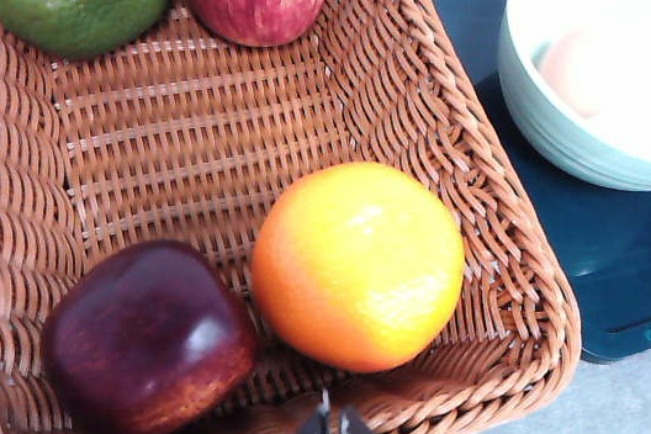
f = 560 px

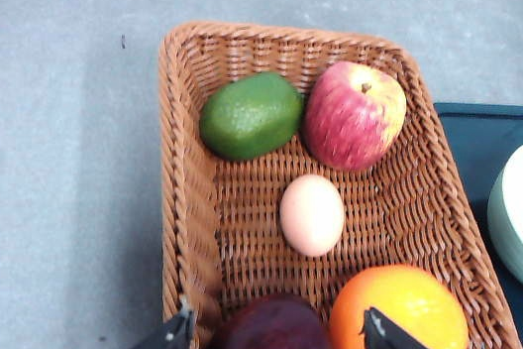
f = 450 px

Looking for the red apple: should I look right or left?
right

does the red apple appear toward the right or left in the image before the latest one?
left

